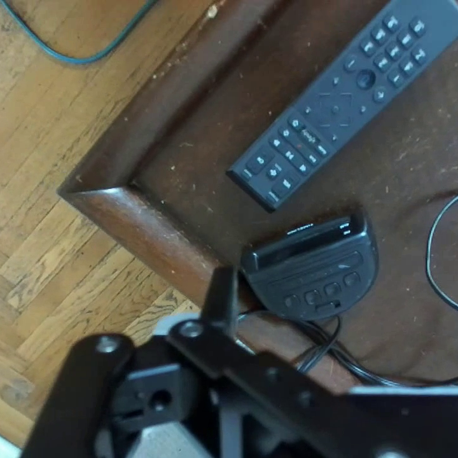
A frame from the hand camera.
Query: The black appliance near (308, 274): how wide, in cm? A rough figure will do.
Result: Approx. 9 centimetres.
